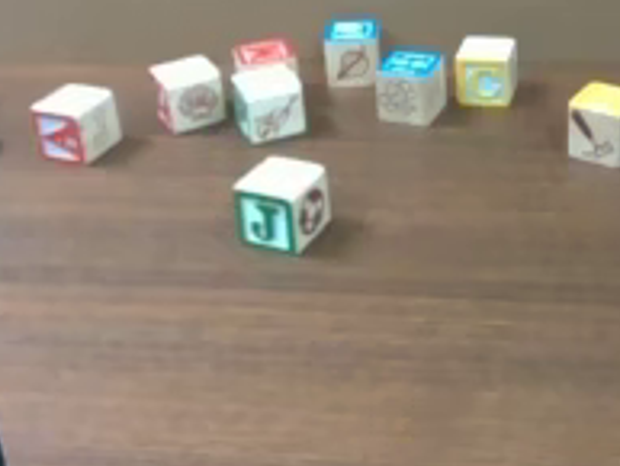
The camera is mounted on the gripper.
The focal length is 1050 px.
Input: Farther one, point (322, 351) or point (338, 139)?
Output: Point (338, 139).
Input: From point (210, 306), how far is point (181, 40)? Use centimetres. No need to be exact.
Output: 26 cm.
Input: Point (181, 40) or point (493, 107), which one's closer?
Output: Point (493, 107).
Input: please estimate depth for point (139, 191)
Use centimetres. No need to be exact.
Output: 54 cm.
